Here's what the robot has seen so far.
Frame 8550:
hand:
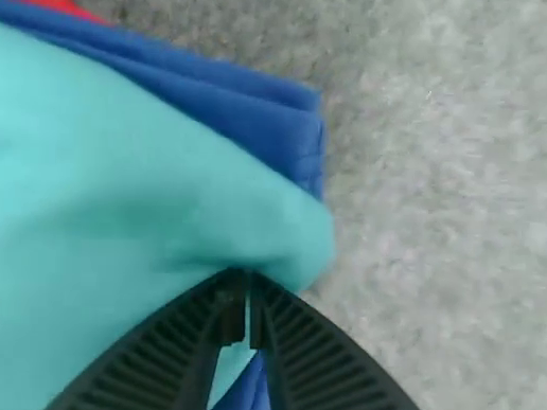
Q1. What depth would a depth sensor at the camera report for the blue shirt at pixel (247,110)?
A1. 13.8 centimetres

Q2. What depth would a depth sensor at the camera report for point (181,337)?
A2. 10.4 centimetres

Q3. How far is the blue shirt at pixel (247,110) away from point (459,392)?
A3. 15.0 centimetres

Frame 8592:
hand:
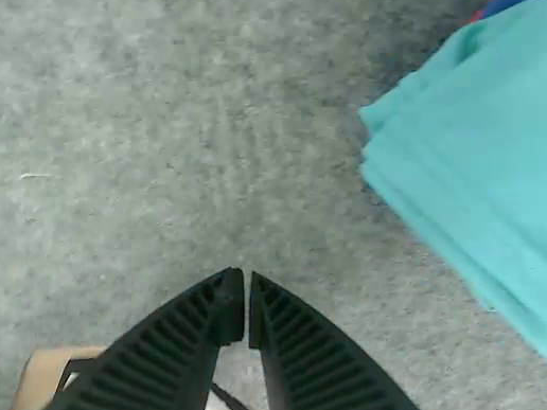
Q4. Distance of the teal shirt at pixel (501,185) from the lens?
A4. 16.6 centimetres

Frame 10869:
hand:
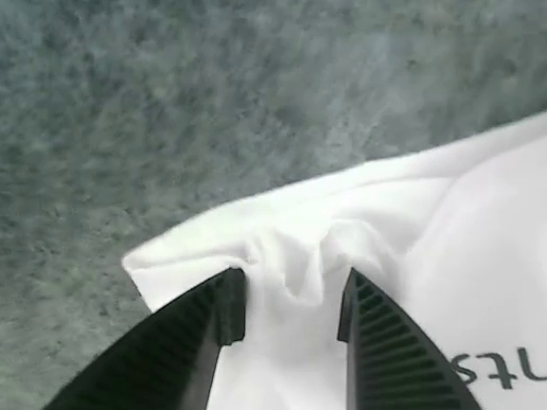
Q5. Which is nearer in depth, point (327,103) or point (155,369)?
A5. point (155,369)

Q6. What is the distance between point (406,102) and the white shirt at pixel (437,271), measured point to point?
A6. 4.5 centimetres

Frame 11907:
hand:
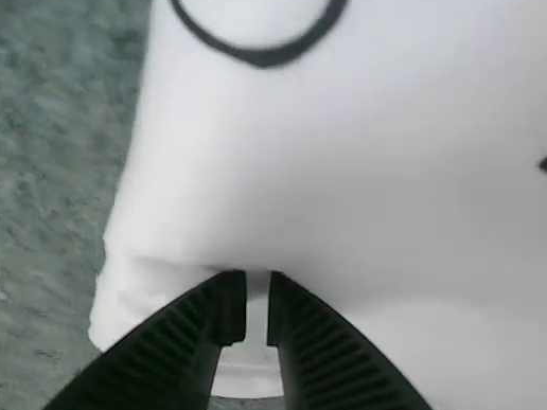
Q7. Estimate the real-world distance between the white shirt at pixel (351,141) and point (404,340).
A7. 6.5 centimetres

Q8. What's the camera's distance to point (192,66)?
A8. 10.4 centimetres

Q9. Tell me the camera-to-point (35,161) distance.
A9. 12.2 centimetres

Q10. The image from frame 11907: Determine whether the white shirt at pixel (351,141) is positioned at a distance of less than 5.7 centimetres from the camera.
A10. nope

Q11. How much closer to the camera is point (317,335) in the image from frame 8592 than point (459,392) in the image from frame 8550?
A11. 9.5 centimetres

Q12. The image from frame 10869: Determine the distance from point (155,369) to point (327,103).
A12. 7.0 centimetres

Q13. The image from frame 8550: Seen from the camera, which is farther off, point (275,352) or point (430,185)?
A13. point (430,185)

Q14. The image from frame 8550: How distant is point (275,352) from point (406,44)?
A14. 13.8 centimetres

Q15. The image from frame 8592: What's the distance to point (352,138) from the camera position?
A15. 21.5 centimetres

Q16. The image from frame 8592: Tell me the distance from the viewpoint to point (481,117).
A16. 15.9 centimetres

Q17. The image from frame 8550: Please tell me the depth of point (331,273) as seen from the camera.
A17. 18.6 centimetres

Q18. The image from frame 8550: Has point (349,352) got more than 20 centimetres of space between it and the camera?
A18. nope

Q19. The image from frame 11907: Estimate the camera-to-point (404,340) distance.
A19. 14.0 centimetres

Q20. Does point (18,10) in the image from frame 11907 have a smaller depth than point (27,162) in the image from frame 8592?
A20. yep

